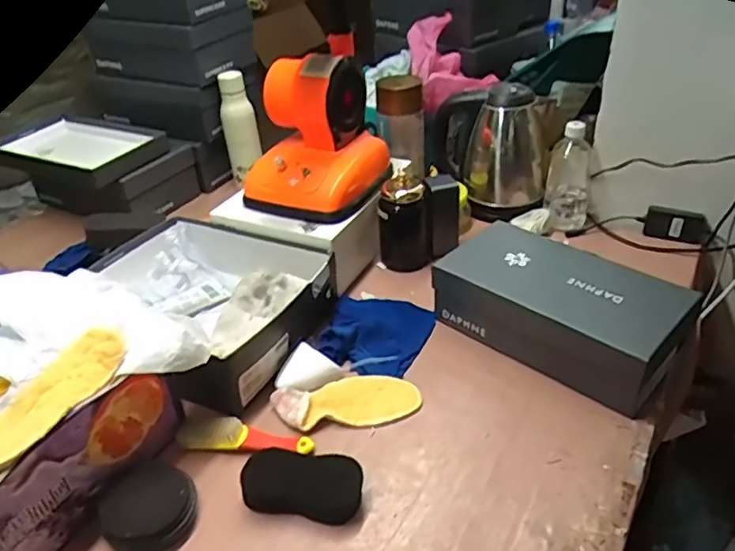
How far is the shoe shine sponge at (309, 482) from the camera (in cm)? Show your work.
Edges: (240, 480), (362, 492)
Real size ≈ 12.9 cm
Size in pixels = √((362 − 240)² + (492 − 480)²) = 123 px
Focal length ≈ 600 px
Depth = focal length × real size / size in pixels = 600 × 12.9 / 123 = 62.9 cm
